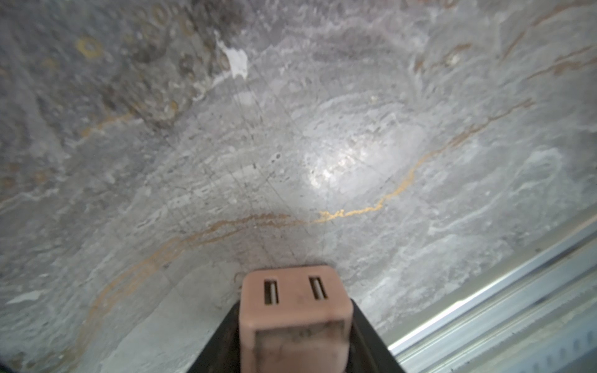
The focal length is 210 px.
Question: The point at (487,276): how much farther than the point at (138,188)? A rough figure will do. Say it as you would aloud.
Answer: Forty-five millimetres

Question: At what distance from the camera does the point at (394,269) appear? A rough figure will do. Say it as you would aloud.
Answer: One hundred one millimetres

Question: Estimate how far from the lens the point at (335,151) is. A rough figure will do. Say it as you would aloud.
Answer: Seventy-seven millimetres

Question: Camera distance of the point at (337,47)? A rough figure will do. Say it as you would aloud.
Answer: Sixty-six millimetres

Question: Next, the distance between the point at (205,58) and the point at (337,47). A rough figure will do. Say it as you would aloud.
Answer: Forty millimetres

